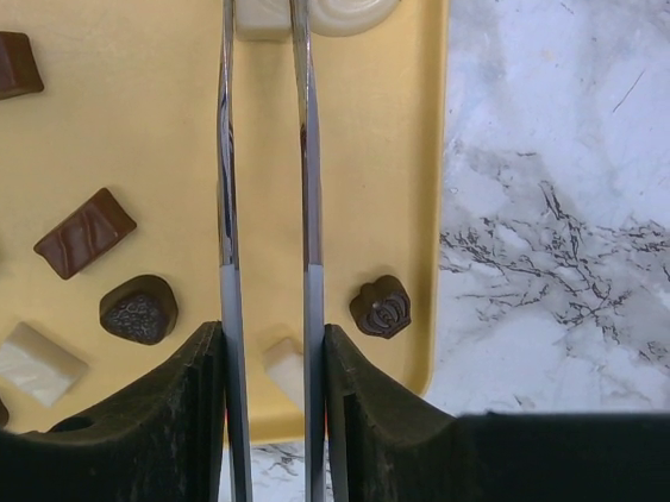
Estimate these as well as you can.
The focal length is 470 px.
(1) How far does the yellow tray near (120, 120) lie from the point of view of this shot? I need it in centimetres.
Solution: 18.4 centimetres
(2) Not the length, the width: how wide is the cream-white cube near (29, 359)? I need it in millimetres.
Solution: 33 millimetres
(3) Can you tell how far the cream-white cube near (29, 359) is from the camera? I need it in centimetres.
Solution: 20.0 centimetres
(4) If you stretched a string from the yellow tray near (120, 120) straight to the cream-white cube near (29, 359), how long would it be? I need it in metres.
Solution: 0.110 metres
